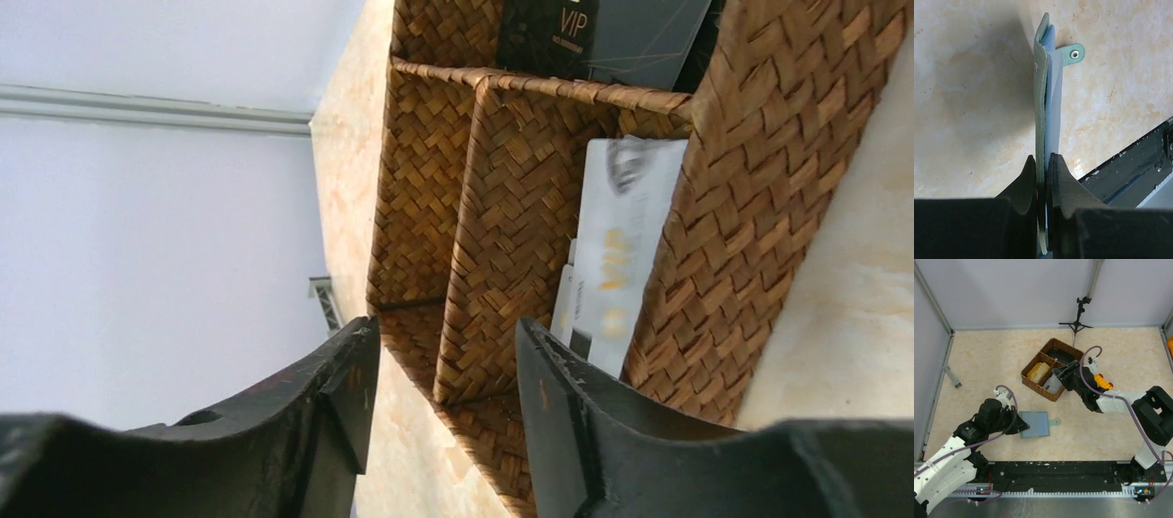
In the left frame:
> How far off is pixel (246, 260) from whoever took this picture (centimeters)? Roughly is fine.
68 cm
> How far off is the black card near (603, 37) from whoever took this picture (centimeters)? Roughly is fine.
21 cm
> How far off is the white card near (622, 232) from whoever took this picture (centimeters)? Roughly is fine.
19 cm
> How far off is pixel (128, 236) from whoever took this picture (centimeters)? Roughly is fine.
62 cm
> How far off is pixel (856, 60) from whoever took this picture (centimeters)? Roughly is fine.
12 cm
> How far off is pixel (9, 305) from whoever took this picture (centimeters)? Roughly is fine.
55 cm
